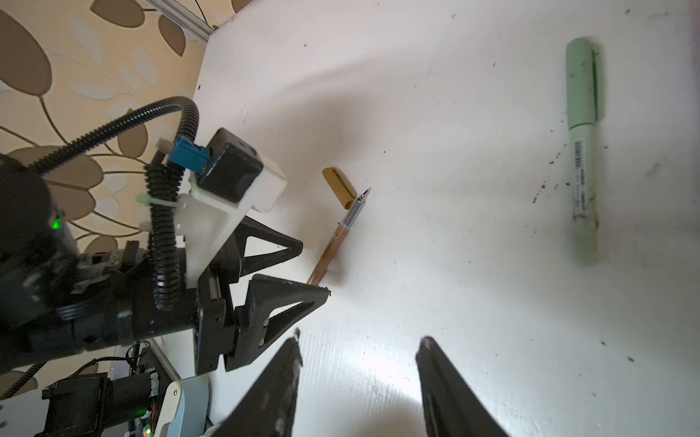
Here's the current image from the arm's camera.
Estimate depth: the pale green pen at (584,108). Measure in mm.
152 millimetres
How far are the tips of the gripper jaws from the tan pen at (343,226) (mm)?
165 millimetres
How far vertically does the pale green pen at (584,108) sit from the gripper's forward line, in the gripper's own frame (mm)?
73 millimetres up
Does the end effector need a leftward or rightward shift to align with the pale green pen at (584,108)?
Right
